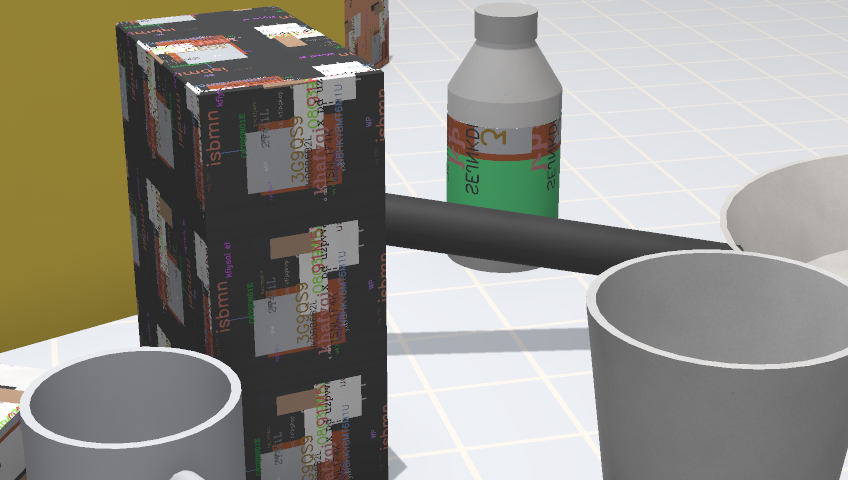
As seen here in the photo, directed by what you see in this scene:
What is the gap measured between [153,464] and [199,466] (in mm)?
15

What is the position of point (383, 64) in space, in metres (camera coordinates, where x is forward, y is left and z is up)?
(1.096, 0.029, 0.125)

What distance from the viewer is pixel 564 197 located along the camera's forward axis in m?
0.849

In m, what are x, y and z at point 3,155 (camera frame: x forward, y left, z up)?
(0.642, 0.175, 0.035)

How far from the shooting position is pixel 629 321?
19.51 inches

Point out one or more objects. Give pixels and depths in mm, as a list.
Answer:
- bottle (504,123): 722 mm

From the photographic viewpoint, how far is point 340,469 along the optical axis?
0.555m

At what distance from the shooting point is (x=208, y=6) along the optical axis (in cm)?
68.0

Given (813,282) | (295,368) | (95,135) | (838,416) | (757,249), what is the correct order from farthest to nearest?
(757,249)
(95,135)
(295,368)
(813,282)
(838,416)

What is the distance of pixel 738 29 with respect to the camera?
119.8 centimetres

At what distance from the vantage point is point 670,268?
500mm

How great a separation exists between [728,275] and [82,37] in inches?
11.79

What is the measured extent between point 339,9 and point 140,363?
0.924 ft

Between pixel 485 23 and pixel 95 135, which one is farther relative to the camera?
pixel 485 23

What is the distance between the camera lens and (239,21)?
1.869ft

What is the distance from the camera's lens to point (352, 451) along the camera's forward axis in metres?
0.555

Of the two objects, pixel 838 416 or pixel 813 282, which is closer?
pixel 838 416

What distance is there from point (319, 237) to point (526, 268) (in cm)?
24.9
